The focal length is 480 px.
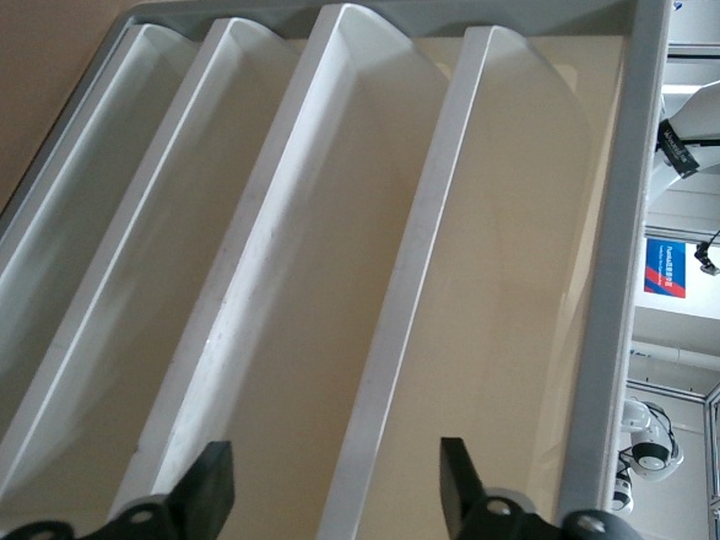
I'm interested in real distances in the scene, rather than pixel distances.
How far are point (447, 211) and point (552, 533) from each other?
109mm

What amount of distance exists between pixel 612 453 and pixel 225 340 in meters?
0.133

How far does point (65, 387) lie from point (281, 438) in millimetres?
92

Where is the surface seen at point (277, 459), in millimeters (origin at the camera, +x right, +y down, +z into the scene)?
(-35, 81, 201)

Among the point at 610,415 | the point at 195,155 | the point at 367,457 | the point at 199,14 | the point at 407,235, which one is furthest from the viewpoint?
the point at 199,14

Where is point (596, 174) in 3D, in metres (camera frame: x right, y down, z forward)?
(0.086, -0.035, 0.172)

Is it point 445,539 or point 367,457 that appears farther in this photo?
point 445,539

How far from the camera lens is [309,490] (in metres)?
0.214

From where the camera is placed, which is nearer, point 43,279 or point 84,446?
point 84,446

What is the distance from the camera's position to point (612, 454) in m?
0.124

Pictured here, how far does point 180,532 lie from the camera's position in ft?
0.377

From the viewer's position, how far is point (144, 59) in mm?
278

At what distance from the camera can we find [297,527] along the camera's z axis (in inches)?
8.13

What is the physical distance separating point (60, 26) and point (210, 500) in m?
0.263

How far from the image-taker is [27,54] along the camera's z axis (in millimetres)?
247

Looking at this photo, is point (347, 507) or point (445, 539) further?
point (445, 539)

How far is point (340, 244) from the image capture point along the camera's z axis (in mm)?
231

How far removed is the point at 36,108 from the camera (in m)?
0.254

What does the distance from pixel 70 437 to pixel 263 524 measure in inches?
3.59

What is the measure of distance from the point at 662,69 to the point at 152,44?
26.3cm

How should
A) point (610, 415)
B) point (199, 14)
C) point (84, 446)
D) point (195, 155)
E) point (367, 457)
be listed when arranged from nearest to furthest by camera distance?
point (610, 415) → point (367, 457) → point (84, 446) → point (195, 155) → point (199, 14)

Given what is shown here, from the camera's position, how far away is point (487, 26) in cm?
20.3

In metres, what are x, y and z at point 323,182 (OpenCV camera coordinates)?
(-0.017, -0.040, 0.220)
